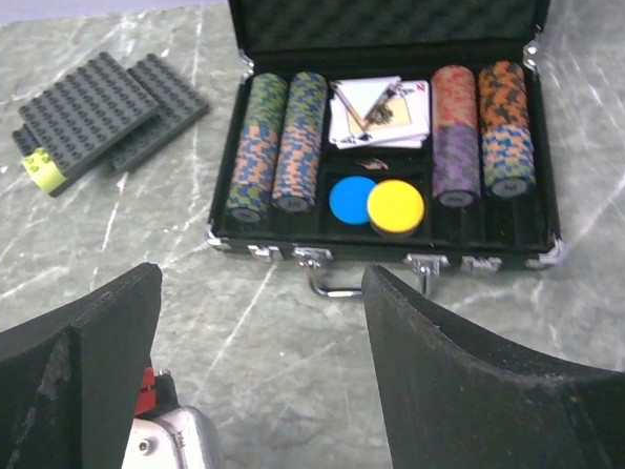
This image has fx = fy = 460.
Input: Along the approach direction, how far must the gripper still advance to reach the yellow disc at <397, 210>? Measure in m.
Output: 0.186
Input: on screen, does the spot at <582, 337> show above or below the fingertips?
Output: Below.
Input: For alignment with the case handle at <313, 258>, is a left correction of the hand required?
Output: No.
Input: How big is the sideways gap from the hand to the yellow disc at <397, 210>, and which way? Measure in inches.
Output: 4.5 to the right
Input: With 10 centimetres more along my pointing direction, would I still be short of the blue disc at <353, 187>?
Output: Yes.
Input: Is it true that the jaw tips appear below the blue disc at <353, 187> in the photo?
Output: Yes.
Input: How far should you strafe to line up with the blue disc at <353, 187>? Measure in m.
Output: 0.078 to the right
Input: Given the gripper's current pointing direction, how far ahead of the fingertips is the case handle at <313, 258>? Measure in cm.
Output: 14.4
